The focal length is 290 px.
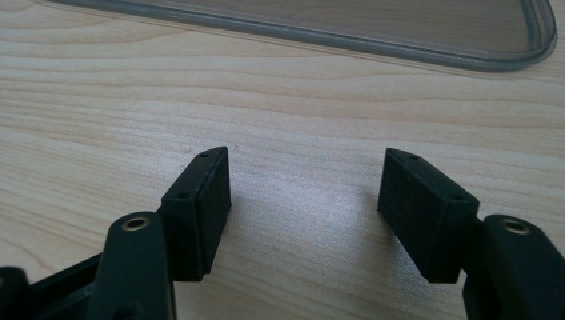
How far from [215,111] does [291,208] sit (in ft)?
0.19

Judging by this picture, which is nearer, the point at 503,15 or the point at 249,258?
the point at 249,258

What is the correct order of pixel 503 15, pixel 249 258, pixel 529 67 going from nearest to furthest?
1. pixel 249 258
2. pixel 529 67
3. pixel 503 15

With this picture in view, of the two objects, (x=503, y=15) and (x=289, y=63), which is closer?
(x=289, y=63)

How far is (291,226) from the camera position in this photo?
0.11m

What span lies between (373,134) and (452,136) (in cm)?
3.5

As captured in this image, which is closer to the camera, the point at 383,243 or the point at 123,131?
the point at 383,243

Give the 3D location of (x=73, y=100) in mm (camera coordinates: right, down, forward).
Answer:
(-97, -28, 134)

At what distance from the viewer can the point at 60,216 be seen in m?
0.11

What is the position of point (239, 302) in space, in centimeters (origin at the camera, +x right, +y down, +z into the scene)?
(-1.4, 4.7, 9.5)

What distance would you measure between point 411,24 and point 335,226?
0.413 feet

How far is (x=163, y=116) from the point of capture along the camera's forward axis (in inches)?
5.14

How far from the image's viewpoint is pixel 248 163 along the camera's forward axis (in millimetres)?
120

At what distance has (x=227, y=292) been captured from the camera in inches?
3.78

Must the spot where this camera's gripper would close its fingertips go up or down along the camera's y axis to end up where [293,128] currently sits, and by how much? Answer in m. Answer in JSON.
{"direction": "up", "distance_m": 0.020}

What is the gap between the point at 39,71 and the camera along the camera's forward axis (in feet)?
0.47

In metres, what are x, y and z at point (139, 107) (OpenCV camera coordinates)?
(-0.066, -0.024, 0.133)

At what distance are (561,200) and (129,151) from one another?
0.17 m

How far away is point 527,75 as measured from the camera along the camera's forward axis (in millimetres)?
145

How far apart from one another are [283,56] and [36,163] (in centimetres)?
11.9

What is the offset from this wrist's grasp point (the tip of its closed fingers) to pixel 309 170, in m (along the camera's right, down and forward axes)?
(0.002, -0.002, 0.006)

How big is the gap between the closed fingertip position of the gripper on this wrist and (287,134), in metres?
0.02

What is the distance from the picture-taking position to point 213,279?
0.321 feet

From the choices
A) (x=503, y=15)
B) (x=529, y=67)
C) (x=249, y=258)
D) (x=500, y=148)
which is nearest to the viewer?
(x=249, y=258)

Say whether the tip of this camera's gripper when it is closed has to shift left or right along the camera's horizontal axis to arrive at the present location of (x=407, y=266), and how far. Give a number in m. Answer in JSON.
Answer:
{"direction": "right", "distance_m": 0.034}

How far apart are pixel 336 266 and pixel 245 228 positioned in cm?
3.5

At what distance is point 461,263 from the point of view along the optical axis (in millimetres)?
69
